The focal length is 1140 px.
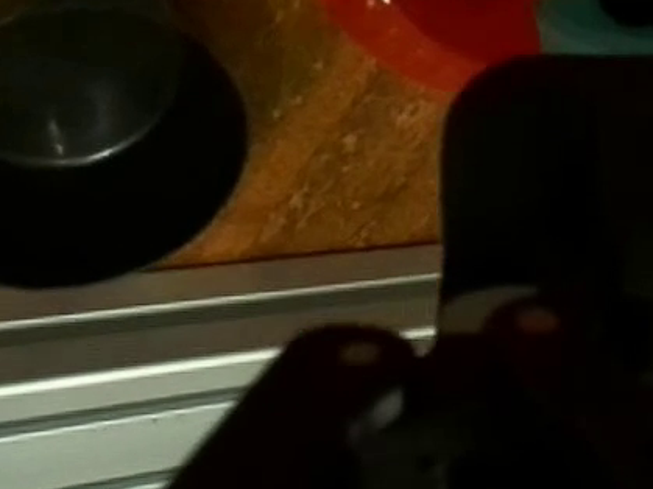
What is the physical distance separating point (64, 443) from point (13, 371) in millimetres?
34

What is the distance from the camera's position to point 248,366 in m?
0.37

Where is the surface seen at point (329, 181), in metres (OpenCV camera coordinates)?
(0.002, -0.021, 0.377)

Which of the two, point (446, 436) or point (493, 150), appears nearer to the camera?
point (446, 436)

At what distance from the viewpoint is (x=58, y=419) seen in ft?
1.22

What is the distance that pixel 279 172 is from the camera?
368 mm

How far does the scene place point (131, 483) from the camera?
1.331 feet

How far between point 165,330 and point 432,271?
0.09 m

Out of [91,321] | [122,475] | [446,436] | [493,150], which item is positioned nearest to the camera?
[446,436]

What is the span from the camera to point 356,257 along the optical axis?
1.326 ft

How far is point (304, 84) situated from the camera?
34.3 centimetres

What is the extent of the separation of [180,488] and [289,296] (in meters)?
0.29

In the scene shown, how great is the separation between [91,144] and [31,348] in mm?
66

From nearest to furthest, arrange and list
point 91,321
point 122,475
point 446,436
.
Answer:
point 446,436 < point 91,321 < point 122,475

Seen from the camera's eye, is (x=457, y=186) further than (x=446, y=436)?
Yes

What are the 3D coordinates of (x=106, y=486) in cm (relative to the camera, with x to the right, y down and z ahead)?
(-6.8, 7.7, 40.3)

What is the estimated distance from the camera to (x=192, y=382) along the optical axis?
1.223ft

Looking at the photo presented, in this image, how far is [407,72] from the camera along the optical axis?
0.30 m

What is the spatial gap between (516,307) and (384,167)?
0.842 ft

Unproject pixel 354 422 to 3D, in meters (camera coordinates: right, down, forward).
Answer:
(0.003, 0.016, 0.109)

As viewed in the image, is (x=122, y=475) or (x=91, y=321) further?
(x=122, y=475)

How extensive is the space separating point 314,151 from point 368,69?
3.5 centimetres

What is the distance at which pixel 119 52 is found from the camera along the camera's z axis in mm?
311
